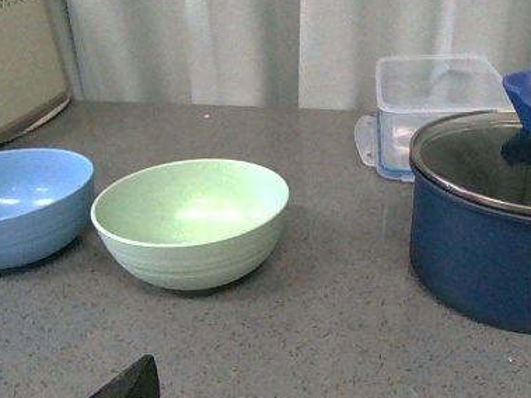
The green bowl seen at x=185, y=224 has a width of 12.2 cm.
The camera's distance to the green bowl seen at x=185, y=224 comes out to 44.0 cm.
